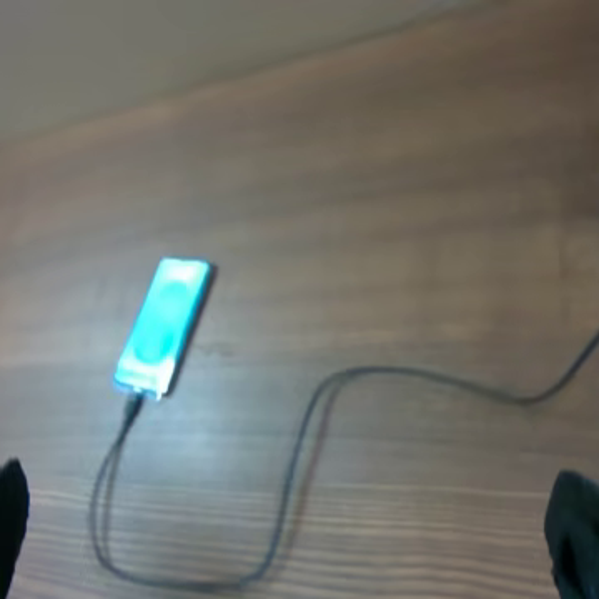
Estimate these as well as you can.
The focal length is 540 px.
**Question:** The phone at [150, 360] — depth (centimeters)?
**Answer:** Roughly 54.3 centimeters.

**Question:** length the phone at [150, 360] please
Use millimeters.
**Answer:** I'd guess 149 millimeters.

